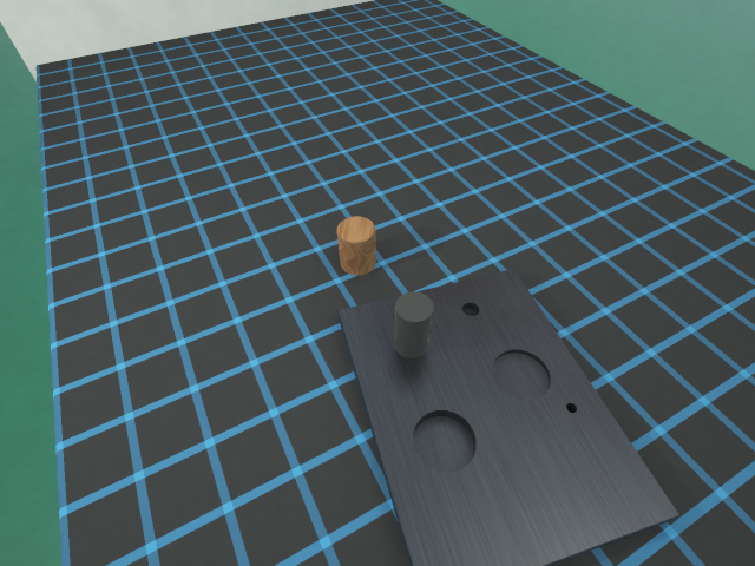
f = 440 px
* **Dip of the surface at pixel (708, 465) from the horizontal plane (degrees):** 0°
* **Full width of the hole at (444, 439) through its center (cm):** 3.7 centimetres
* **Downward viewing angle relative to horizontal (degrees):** 49°
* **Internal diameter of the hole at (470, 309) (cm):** 1.2 centimetres
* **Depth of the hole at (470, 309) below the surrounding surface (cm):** 0.7 centimetres
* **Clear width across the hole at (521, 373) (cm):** 3.7 centimetres
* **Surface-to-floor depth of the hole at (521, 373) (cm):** 0.4 centimetres
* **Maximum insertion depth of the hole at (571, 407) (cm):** 0.9 centimetres
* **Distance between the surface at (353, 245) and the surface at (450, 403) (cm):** 13.4 centimetres
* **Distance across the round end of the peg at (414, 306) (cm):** 2.3 centimetres
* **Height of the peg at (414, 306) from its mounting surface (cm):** 4.2 centimetres
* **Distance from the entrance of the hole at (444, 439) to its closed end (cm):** 0.9 centimetres
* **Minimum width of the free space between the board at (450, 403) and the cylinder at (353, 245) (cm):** 3.7 centimetres
